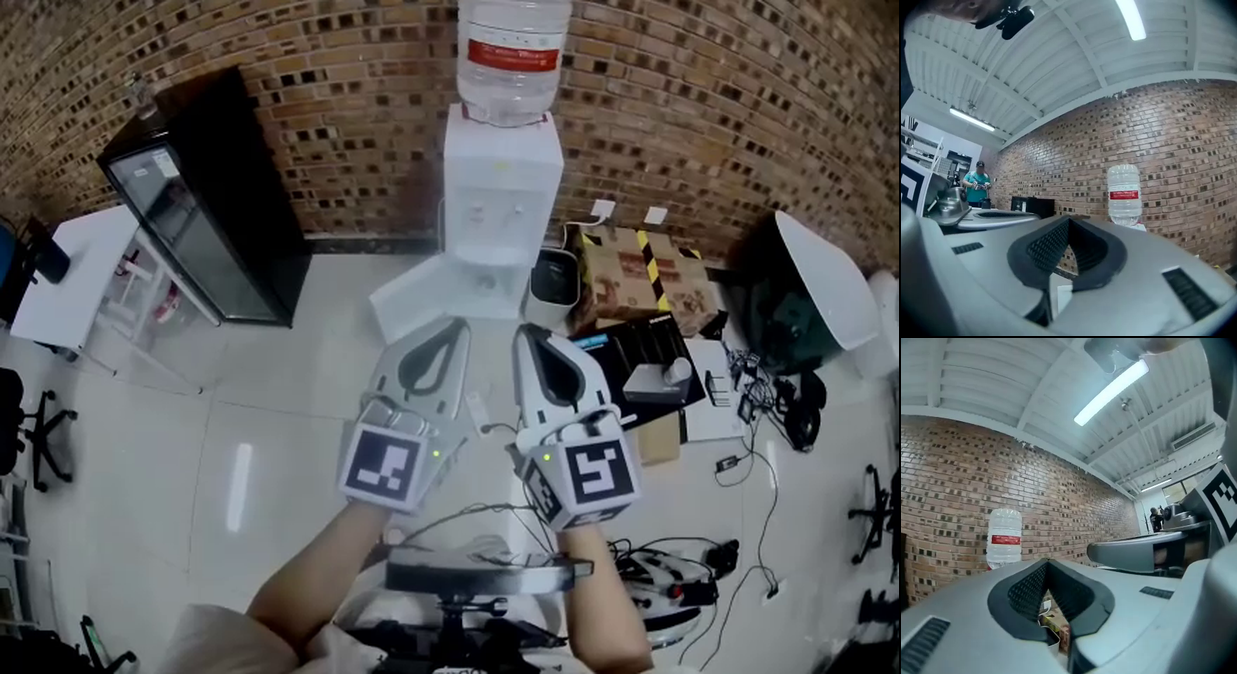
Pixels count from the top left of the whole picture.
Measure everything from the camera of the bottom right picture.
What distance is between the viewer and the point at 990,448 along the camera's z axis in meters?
0.921

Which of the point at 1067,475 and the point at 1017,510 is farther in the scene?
the point at 1067,475

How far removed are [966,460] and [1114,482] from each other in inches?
144.85

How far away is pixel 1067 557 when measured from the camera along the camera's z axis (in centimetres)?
126.1

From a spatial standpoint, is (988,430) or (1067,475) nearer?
(988,430)

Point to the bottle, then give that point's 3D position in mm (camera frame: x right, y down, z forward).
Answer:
(1005, 536), at (-392, 199, 572)

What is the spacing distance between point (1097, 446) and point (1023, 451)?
1.720 metres

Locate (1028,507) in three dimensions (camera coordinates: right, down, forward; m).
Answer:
(-0.436, 0.017, 1.082)

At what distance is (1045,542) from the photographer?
1.107 m

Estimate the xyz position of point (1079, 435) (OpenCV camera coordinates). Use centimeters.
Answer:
(24.8, -138.8, 187.0)

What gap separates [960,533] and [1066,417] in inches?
83.81

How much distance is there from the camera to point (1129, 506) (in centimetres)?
397.7

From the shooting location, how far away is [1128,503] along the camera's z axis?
12.874ft

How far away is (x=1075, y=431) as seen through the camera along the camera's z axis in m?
1.762

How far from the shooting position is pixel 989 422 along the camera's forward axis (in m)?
0.963

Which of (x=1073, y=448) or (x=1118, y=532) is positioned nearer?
(x=1073, y=448)

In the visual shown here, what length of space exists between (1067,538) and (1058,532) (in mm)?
161

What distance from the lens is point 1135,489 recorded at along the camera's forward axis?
158.15 inches
